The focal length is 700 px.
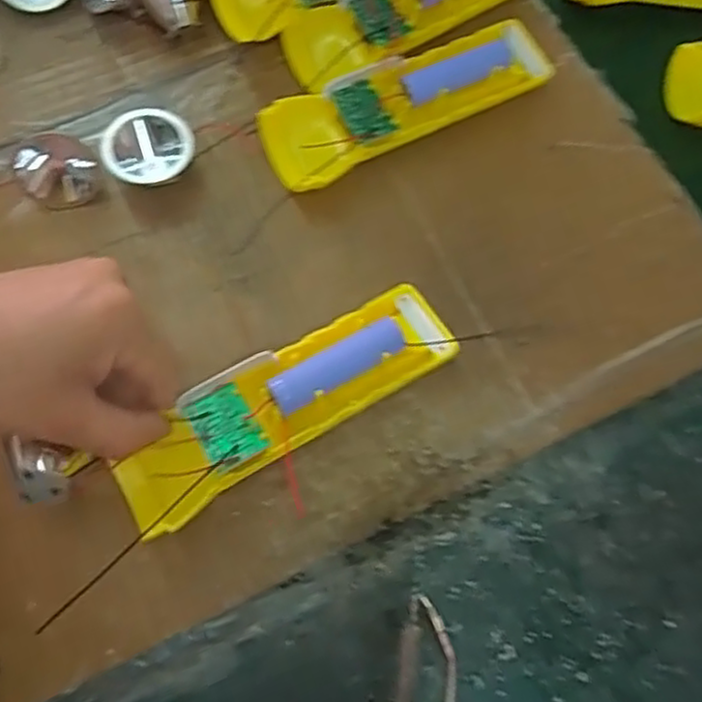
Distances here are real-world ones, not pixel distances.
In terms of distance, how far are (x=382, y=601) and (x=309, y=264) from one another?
16.1 centimetres

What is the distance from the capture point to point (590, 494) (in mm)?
333

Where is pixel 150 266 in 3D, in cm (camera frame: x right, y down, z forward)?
(-10.4, -4.5, 35.0)

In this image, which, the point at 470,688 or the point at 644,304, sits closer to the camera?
the point at 470,688

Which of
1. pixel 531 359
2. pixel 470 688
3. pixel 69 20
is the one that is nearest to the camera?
pixel 470 688

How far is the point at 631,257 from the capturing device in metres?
0.359

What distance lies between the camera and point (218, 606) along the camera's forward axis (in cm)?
31.2

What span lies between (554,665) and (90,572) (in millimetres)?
201

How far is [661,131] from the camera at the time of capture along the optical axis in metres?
0.429

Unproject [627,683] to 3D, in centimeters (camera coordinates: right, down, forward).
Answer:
(11.3, 13.5, 31.1)

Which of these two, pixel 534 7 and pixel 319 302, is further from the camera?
pixel 534 7

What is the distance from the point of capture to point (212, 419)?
0.995ft

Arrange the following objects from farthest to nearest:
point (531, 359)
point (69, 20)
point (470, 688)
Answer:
point (69, 20), point (531, 359), point (470, 688)

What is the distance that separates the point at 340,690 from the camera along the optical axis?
311 mm

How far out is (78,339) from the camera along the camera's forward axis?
25.6 centimetres

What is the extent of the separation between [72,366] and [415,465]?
15.8 cm

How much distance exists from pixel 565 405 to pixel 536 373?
0.019 metres

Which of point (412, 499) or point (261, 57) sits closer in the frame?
point (412, 499)

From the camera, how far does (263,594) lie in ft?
1.040

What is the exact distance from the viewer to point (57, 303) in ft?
0.836

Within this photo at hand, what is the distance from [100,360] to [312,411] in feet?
0.310

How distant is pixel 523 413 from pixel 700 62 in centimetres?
22.0

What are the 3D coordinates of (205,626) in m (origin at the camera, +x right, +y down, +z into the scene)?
(-0.064, 0.117, 0.312)
